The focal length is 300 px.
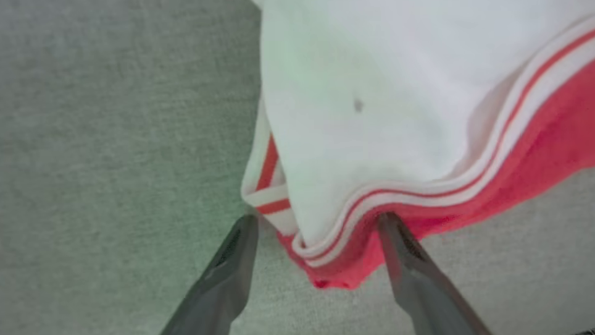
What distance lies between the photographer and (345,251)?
0.357 feet

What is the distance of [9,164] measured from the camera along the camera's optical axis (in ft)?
0.361

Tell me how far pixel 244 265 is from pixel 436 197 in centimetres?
6.7

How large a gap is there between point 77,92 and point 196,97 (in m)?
0.039

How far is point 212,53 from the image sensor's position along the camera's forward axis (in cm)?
10.3

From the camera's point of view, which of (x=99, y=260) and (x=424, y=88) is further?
(x=99, y=260)

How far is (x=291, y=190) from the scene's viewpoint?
0.102 meters

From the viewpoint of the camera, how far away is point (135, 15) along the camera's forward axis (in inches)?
3.94

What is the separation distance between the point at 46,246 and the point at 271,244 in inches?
3.32

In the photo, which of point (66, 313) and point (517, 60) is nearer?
point (517, 60)

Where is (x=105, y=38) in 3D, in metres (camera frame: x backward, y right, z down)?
(-0.101, -0.062, -0.042)

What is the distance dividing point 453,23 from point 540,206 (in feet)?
0.307

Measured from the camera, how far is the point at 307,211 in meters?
0.103

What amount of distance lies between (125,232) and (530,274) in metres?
0.183

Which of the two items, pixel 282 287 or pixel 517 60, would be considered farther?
pixel 282 287

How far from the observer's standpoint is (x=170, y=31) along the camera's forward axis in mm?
101

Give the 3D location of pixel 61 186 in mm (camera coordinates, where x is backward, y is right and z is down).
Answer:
(-112, -84, 7)

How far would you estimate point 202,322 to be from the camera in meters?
0.066

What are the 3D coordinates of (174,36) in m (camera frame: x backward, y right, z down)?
(-0.102, -0.040, -0.042)

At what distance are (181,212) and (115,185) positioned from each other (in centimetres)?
2.5

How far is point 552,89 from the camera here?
0.312 feet
